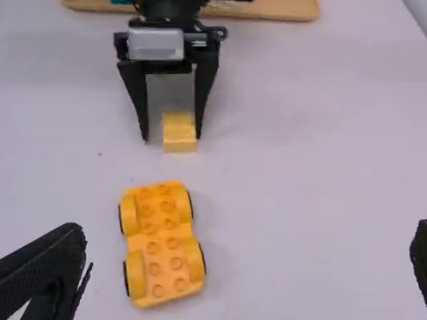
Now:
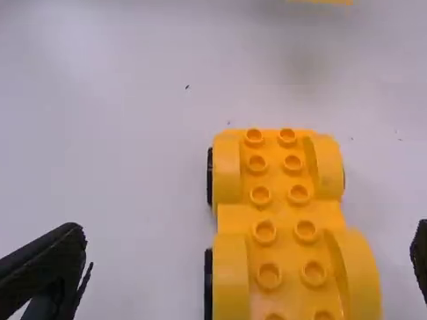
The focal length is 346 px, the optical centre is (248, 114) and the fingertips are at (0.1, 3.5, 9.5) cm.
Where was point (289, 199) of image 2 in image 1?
[163, 227]
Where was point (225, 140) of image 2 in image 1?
[127, 199]
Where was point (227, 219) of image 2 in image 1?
[132, 243]
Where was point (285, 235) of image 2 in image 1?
[161, 246]
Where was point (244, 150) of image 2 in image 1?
[138, 202]
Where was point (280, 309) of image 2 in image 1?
[160, 281]
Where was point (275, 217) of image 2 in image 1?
[156, 238]
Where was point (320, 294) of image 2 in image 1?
[178, 271]
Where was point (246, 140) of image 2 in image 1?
[139, 196]
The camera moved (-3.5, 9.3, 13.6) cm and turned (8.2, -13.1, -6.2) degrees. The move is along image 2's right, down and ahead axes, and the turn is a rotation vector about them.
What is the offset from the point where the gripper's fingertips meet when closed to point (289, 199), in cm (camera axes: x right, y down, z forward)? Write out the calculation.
Match in image 1: (163, 227)
Lens distortion: small
Without the rotation = (163, 227) rotated by (-8.2, 13.1, 6.2) degrees = (227, 274)
Shift in y = 274 - 199 = 75 px
Pixels from centre = 274 - 114 = 160 px
Depth = (focal length × move down - pixels from centre × move ahead) / shift = (346 × 9.3 - 160 × 13.6) / 75 = (3217.8 - 2176) / 75 = 1041.8 / 75 = 13.9 cm
Right of the camera = (x - centre x) × depth / focal length = (289 - 248) × 13.9 / 346 = 1.6 cm
Down from the camera = (y - centre y) × depth / focal length = (199 - 114) × 13.9 / 346 = 3.4 cm
From the fingertips = (right, down, depth) - fingertips = (1.6, 3.4, 13.9) - (0.1, 3.5, 9.5) = (1.5, -0.1, 4.4) cm
Between the fingers? no
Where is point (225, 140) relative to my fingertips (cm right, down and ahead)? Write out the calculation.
Match in image 1: (127, 199)
Lens distortion: small
Without the rotation = (127, 199) rotated by (-8.2, 13.1, 6.2) degrees = (196, 238)
Shift in y = 238 - 140 = 98 px
Pixels from centre = 238 - 114 = 124 px
Depth = (focal length × move down - pixels from centre × move ahead) / shift = (346 × 9.3 - 124 × 13.6) / 98 = (3217.8 - 1686.4) / 98 = 1531.4 / 98 = 15.6 cm
Right of the camera = (x - centre x) × depth / focal length = (225 - 248) × 15.6 / 346 = -1.0 cm
Down from the camera = (y - centre y) × depth / focal length = (140 - 114) × 15.6 / 346 = 1.2 cm
From the fingertips = (right, down, depth) - fingertips = (-1.0, 1.2, 15.6) - (0.1, 3.5, 9.5) = (-1.1, -2.3, 6.1) cm
Between the fingers? no
